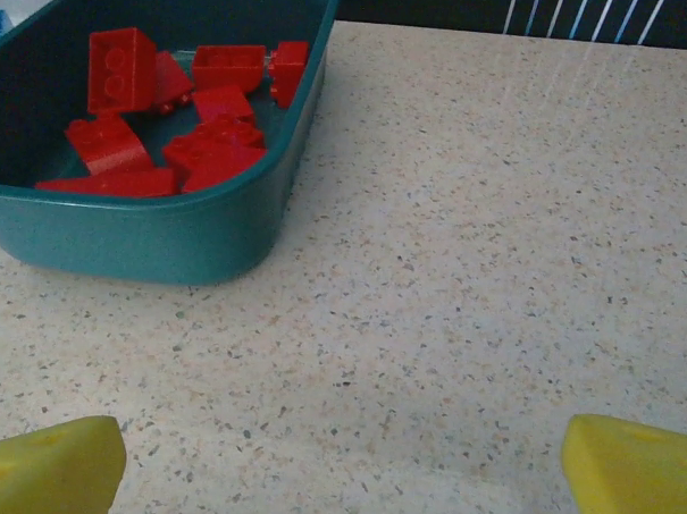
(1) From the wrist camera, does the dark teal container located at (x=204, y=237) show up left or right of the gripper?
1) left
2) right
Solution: 1) left
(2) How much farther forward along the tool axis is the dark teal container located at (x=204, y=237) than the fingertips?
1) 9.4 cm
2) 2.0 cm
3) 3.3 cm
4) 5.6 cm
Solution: 1) 9.4 cm
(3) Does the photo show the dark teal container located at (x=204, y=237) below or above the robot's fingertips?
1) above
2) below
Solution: 1) above
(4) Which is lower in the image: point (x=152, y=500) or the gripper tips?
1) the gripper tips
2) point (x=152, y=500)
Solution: 2) point (x=152, y=500)
